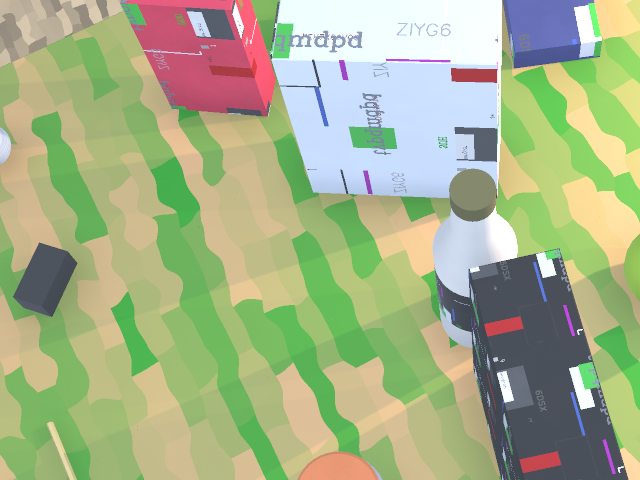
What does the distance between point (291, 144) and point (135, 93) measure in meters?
0.160

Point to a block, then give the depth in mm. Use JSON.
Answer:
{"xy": [45, 279], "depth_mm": 1009}

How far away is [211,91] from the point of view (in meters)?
1.048

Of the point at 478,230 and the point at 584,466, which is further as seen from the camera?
the point at 478,230

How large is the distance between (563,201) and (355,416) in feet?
0.829

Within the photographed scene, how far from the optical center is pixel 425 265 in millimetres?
997

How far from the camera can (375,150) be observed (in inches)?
37.48

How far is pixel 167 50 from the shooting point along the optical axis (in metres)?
0.995

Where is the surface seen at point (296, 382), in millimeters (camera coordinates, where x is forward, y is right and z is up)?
(971, -19, -116)

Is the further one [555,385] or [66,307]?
[66,307]

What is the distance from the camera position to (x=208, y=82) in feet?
3.393

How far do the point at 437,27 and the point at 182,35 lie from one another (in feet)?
0.778

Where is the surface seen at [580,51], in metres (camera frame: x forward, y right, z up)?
(1.043, 0.228, 0.165)

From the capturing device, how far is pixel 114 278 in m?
1.030

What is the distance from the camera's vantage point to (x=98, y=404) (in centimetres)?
98.6

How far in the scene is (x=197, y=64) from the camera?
39.71 inches

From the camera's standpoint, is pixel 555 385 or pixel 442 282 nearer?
pixel 555 385

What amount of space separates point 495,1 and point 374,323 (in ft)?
0.946
